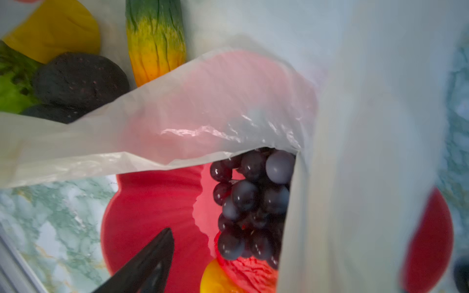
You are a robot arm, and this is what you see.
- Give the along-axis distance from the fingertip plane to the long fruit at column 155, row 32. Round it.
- Approx. 11 centimeters.
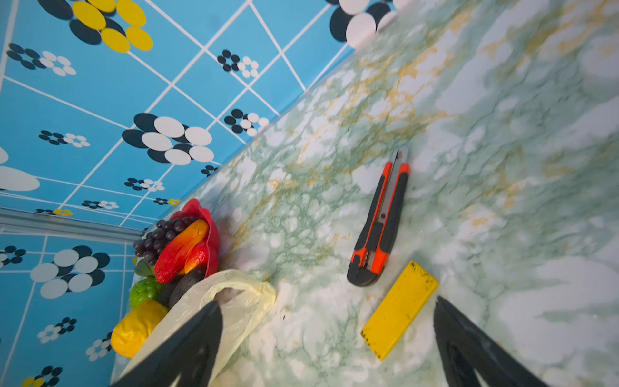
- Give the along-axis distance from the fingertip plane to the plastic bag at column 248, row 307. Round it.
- Approx. 16 centimeters.
